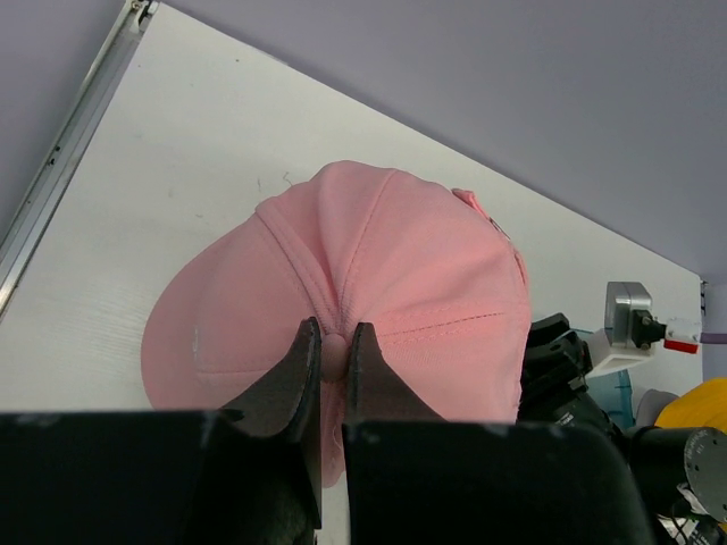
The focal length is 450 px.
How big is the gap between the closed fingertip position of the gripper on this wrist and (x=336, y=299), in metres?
0.010

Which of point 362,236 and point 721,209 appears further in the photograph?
point 721,209

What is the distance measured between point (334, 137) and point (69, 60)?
1.065 feet

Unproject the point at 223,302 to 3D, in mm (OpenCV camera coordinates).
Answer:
(-52, 9, 169)

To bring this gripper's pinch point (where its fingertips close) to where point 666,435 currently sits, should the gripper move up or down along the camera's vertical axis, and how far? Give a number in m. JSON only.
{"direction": "down", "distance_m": 0.090}

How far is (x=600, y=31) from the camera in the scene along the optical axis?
0.481 m

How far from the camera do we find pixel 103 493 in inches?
1.16

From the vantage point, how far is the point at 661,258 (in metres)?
0.890

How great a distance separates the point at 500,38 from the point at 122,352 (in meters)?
0.553

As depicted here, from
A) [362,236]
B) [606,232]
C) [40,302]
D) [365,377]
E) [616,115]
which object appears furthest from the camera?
[606,232]

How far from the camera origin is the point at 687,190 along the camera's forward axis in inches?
27.05

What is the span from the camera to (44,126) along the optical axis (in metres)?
0.483

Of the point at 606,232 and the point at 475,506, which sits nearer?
the point at 475,506

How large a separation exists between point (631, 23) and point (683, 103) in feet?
0.482

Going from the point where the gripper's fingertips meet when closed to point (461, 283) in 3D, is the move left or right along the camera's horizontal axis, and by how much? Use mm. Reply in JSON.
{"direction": "right", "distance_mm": 42}

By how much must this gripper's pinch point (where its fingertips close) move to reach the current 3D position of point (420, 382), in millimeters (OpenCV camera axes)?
(25, 18, 0)

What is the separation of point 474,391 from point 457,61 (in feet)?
1.710

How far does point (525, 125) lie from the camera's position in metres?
0.643

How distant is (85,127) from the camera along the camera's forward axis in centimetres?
51.1

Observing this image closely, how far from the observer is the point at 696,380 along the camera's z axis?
85.4 centimetres

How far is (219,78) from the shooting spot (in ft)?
1.921

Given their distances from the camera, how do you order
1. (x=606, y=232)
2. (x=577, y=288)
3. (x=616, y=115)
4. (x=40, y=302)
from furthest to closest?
(x=606, y=232) > (x=577, y=288) > (x=616, y=115) > (x=40, y=302)

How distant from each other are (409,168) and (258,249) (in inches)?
21.46

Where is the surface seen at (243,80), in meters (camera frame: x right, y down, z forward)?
(-0.158, -0.267, 0.599)

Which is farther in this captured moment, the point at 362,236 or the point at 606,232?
the point at 606,232

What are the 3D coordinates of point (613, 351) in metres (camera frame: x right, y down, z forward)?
(0.182, 0.053, 0.319)

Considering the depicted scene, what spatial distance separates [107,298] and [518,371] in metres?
0.453
